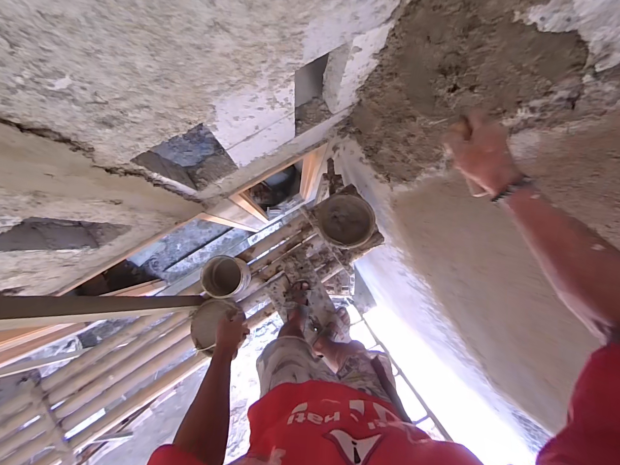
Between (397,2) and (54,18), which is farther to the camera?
(397,2)

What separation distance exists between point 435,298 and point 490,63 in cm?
111.4

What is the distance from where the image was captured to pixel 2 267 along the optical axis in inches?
28.85

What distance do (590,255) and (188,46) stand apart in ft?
1.907

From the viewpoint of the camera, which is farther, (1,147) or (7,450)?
(7,450)

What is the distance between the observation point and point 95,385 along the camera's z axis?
1458 mm

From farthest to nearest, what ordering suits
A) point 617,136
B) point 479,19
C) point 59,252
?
point 59,252 → point 479,19 → point 617,136

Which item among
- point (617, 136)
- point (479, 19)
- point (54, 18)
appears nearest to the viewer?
point (54, 18)

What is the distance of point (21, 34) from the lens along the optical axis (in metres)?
0.281

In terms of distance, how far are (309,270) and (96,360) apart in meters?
1.232

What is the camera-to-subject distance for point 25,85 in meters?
0.327

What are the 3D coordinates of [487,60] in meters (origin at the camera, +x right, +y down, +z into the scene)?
(0.308, -0.300, 0.492)

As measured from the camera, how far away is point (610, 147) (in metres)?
0.395

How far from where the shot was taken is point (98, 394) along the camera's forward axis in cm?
147.2

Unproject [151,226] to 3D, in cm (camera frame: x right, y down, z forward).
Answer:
(-61.1, -2.4, 108.8)

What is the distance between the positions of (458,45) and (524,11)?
0.423 feet

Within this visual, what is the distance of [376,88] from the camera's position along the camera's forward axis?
87.7 centimetres

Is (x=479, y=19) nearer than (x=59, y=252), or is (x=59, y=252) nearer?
(x=479, y=19)

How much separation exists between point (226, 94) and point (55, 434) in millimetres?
1924

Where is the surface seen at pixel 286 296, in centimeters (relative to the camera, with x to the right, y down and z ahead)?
(-11.3, 30.3, 134.2)

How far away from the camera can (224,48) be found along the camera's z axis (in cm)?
43.5

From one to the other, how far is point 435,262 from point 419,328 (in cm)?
102.7

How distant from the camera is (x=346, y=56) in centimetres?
69.9
